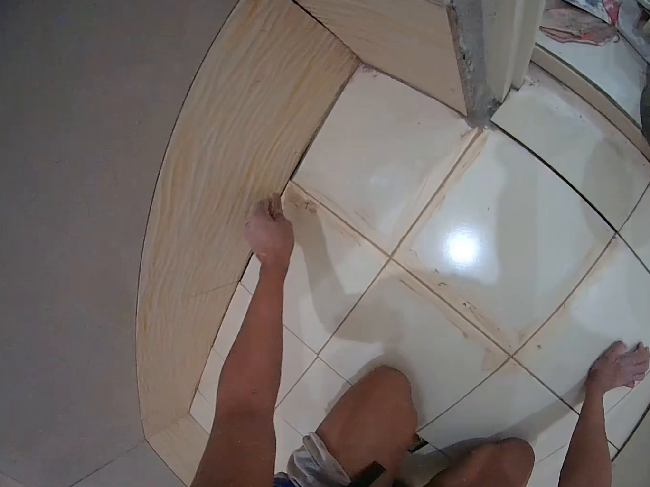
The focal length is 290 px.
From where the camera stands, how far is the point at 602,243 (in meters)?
0.325

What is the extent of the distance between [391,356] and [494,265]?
276 mm

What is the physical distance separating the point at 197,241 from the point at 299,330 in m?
0.313

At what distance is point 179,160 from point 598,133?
25.47 inches

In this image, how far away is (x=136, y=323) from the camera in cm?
49.0

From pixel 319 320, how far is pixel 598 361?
0.597m

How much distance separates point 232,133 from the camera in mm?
405

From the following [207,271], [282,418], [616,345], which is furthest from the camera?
[282,418]

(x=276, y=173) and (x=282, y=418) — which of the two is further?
(x=282, y=418)

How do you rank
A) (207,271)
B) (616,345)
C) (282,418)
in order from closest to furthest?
(616,345), (207,271), (282,418)

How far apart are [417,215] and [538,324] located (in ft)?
0.982

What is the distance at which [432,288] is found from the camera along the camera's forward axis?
493 millimetres

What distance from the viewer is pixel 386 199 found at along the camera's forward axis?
1.687 ft

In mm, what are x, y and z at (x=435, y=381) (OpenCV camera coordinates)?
(216, 279, 513)

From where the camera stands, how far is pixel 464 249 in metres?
0.458

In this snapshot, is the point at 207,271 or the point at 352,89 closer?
the point at 352,89

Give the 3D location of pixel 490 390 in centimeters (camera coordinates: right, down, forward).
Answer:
(31.4, 28.9, 44.9)

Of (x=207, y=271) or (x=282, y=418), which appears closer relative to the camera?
(x=207, y=271)

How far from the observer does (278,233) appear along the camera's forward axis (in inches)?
18.30

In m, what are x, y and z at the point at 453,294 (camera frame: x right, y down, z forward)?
(0.225, 0.089, 0.475)

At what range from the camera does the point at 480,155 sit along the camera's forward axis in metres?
0.420

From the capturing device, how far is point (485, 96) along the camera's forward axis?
37.1 centimetres

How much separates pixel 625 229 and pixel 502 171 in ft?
0.840
